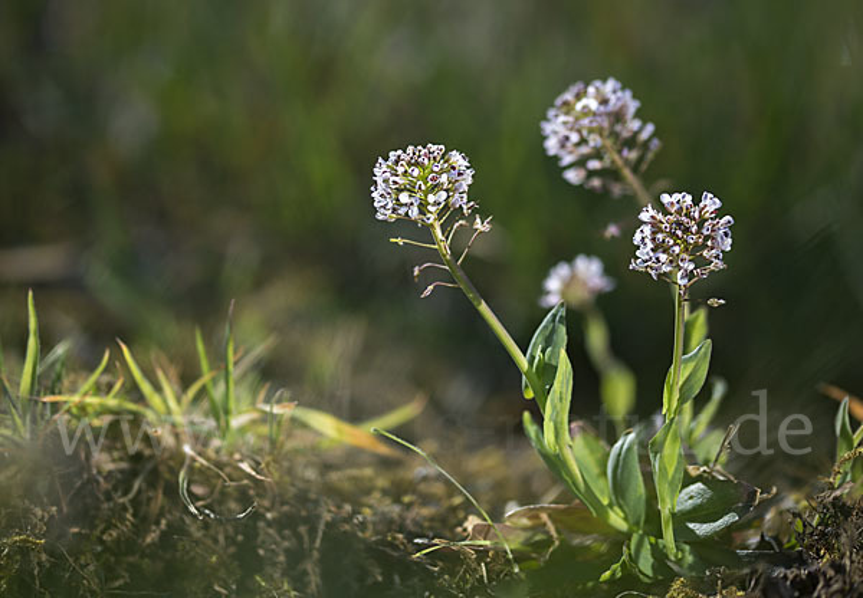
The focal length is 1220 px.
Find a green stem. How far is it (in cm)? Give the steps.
Location: (488, 314)
Opposite edges: (430, 227), (544, 403)
Apparent size = √((544 - 430)² + (403 - 227)²) = 210 px
Real size ≈ 3.7 cm
Depth = focal length · real size / apparent size = 1220 · 3.7 / 210 = 21.5 cm
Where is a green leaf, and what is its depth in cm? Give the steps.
Location: (668, 475)
Opposite edges: (668, 420), (669, 554)
Apparent size = √((669 - 668)² + (554 - 420)²) = 134 px
Real size ≈ 2.4 cm
Depth = focal length · real size / apparent size = 1220 · 2.4 / 134 = 21.9 cm
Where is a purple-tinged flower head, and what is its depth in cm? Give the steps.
Location: (597, 130)
Opposite edges: (564, 92), (630, 191)
Apparent size = √((630 - 564)² + (191 - 92)²) = 119 px
Real size ≈ 2.4 cm
Depth = focal length · real size / apparent size = 1220 · 2.4 / 119 = 24.6 cm
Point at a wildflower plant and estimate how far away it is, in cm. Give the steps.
Location: (545, 368)
Opposite edges: (545, 122), (696, 571)
Apparent size = √((696 - 545)² + (571 - 122)²) = 474 px
Real size ≈ 8.7 cm
Depth = focal length · real size / apparent size = 1220 · 8.7 / 474 = 22.4 cm
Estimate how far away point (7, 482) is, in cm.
24.1
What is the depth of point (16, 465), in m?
0.243
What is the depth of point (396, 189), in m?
0.215
